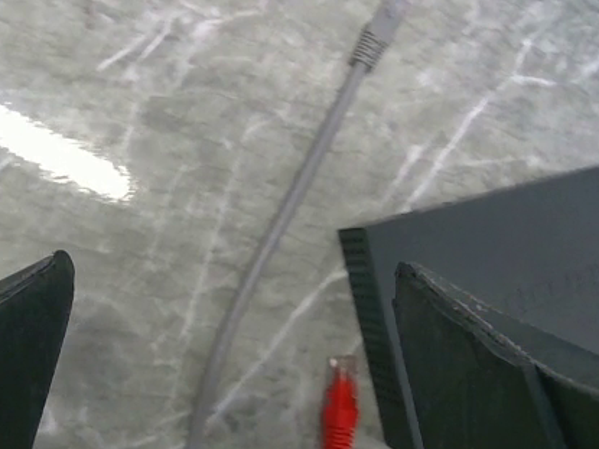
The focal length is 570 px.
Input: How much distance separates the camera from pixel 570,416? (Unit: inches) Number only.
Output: 2.8
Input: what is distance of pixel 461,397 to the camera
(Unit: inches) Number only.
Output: 4.2
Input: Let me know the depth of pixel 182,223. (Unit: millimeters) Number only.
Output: 230
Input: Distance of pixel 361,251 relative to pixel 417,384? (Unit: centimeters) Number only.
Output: 11.3
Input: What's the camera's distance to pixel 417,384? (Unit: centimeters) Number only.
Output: 13.2
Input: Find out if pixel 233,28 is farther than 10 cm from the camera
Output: Yes.
